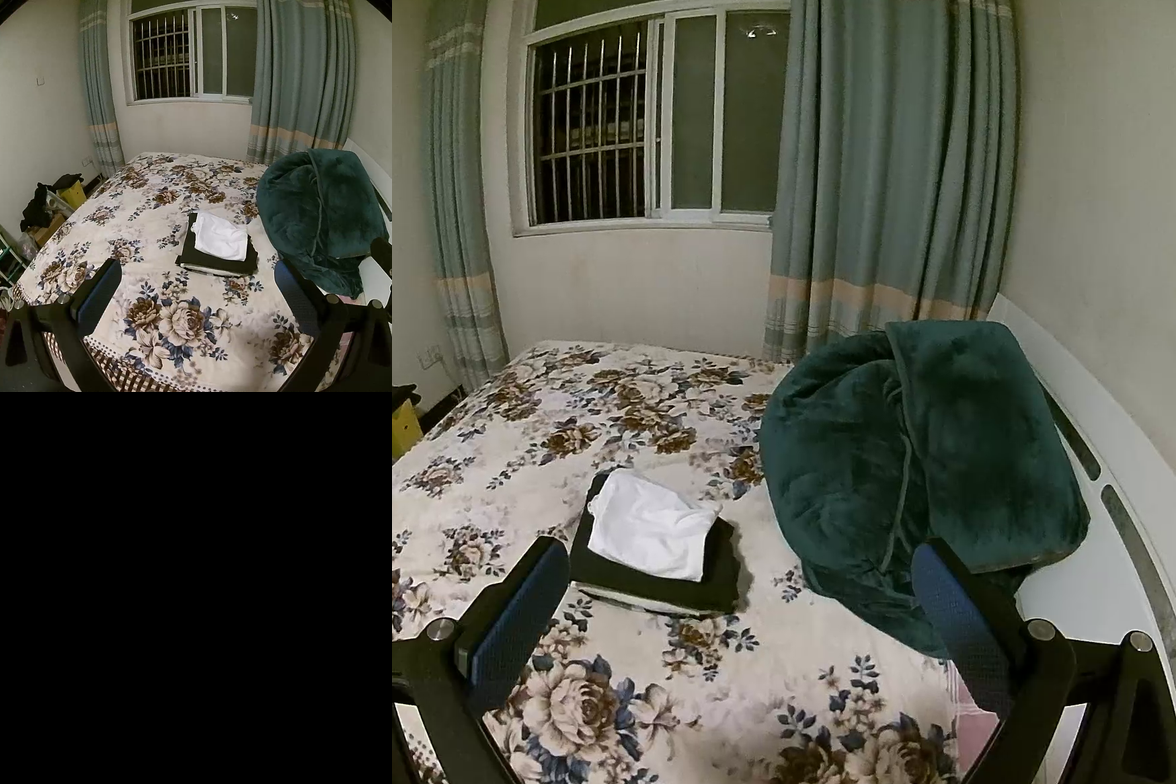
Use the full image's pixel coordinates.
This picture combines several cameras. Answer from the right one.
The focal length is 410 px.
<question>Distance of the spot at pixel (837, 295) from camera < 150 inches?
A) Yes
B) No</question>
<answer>A) Yes</answer>
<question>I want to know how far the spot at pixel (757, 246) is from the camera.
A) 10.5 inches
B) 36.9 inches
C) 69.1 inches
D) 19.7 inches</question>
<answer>C) 69.1 inches</answer>
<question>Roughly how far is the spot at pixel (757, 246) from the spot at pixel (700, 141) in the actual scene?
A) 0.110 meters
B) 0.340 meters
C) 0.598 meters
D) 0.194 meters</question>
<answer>C) 0.598 meters</answer>
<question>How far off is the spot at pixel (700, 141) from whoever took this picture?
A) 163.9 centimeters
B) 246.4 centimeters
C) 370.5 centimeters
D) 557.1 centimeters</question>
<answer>A) 163.9 centimeters</answer>
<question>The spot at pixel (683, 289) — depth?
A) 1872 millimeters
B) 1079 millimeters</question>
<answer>A) 1872 millimeters</answer>
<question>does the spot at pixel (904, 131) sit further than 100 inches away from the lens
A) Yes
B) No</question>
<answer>B) No</answer>
